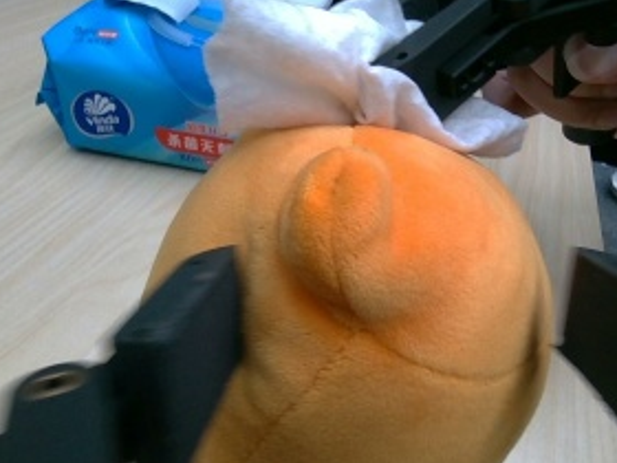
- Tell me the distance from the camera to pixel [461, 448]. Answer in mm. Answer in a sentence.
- From the viewpoint of this photo, pixel [461, 448] is 82 mm away.
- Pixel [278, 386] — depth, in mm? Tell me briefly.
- The depth of pixel [278, 386] is 83 mm.
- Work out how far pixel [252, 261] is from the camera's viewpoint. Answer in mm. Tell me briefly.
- The scene depth at pixel [252, 261] is 90 mm.
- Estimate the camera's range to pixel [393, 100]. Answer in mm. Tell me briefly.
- Judging by eye, pixel [393, 100] is 110 mm from the camera.
